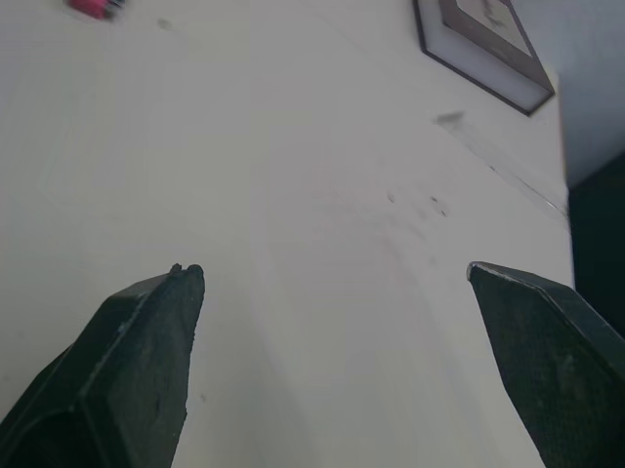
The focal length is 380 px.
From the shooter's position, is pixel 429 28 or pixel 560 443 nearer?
pixel 560 443

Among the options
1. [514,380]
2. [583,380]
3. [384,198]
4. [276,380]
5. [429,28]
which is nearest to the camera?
[583,380]

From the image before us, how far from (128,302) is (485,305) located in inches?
3.09

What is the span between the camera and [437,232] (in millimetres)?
262

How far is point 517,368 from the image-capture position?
3.10 inches

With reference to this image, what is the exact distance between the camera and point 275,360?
0.481ft

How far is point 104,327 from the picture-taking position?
0.205 ft

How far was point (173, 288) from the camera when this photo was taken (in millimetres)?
80

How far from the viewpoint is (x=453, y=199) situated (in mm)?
294

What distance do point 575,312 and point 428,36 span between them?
42.5 centimetres

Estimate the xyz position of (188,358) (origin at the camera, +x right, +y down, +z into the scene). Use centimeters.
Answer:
(-2.8, 2.9, 8.8)

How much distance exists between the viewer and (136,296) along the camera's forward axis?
71mm

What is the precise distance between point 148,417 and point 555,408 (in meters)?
0.070

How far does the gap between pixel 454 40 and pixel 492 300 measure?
0.409 meters

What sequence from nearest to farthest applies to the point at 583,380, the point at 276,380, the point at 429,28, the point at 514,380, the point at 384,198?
the point at 583,380 < the point at 514,380 < the point at 276,380 < the point at 384,198 < the point at 429,28

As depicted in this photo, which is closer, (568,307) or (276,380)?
(568,307)

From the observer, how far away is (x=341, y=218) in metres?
0.222

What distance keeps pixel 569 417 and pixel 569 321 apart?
16mm

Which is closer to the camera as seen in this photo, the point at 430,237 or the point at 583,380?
the point at 583,380

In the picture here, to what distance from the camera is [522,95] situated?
1.518 feet

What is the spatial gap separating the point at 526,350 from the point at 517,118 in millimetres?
464

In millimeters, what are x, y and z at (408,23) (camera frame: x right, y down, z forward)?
(112, -245, 449)

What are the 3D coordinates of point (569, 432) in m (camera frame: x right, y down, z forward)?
(0.043, 0.033, 0.063)
